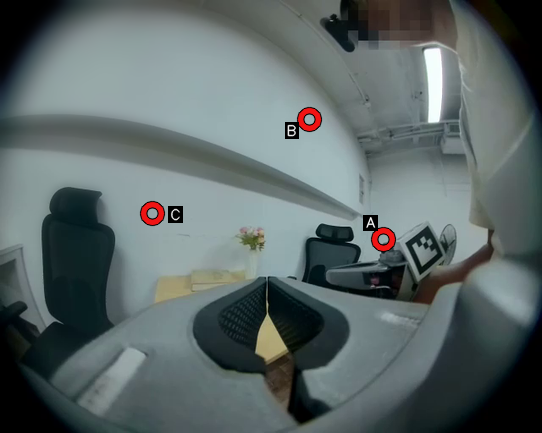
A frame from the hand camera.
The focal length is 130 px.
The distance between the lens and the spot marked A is 109.8 inches.
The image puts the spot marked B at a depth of 43.8 inches.
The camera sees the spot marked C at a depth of 20.9 inches.
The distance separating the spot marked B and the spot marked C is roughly 60.4 inches.
